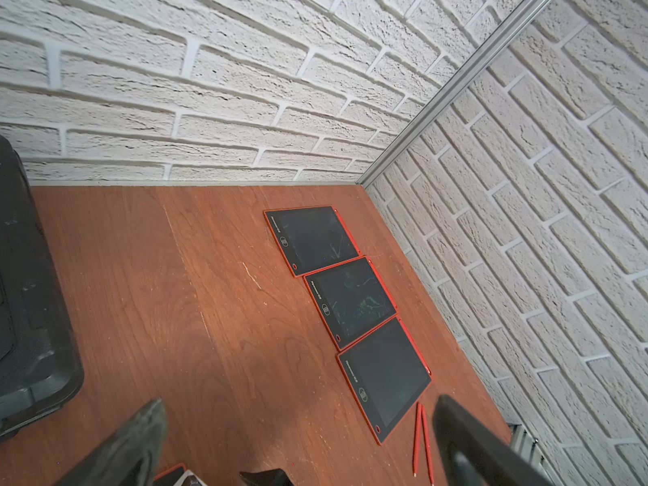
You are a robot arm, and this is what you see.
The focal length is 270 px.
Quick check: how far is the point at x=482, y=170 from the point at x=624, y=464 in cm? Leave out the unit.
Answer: 61.2
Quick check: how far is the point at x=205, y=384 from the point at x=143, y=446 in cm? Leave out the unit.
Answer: 29.0
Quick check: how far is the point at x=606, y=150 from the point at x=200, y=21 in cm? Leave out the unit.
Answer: 69.2
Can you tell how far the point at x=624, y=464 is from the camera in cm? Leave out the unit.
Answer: 56.9
